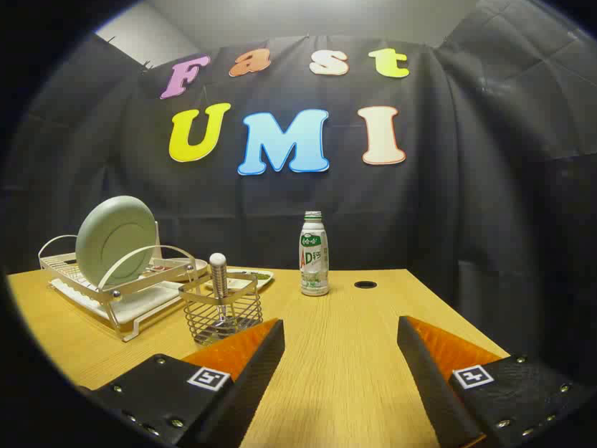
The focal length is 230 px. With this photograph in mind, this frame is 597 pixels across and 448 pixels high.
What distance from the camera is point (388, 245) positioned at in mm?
789

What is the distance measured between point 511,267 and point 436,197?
402 mm

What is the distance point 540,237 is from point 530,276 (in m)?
0.14

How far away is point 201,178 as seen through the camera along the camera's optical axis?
88.6 centimetres

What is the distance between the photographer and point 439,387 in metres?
0.06

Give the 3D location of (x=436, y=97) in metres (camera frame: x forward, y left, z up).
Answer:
(0.749, -0.563, 0.647)

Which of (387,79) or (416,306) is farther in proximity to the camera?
(387,79)

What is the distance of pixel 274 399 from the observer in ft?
0.52

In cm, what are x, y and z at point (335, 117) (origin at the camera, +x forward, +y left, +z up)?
(83.0, -12.5, 47.9)

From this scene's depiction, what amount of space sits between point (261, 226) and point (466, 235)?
0.74 metres

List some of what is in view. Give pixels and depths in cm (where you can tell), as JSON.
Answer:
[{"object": "white wire dish rack", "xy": [116, 292]}, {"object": "pale green plate", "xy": [116, 239]}, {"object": "green cap", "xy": [314, 216], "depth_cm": 48.8}, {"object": "flat tray", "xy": [253, 277]}, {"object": "spoon", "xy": [218, 277]}, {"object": "small wire basket", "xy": [222, 312]}]

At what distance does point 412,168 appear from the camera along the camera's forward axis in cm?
77.4

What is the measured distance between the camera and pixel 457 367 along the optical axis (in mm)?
64

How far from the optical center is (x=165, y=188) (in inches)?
35.50

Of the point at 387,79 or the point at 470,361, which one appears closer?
the point at 470,361

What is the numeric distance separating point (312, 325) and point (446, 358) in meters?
0.28

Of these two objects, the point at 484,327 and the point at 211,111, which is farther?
the point at 211,111

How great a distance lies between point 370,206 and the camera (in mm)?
801
